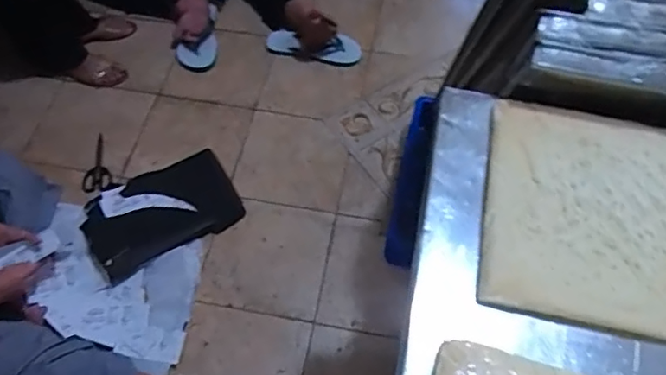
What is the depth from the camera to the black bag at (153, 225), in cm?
145.7
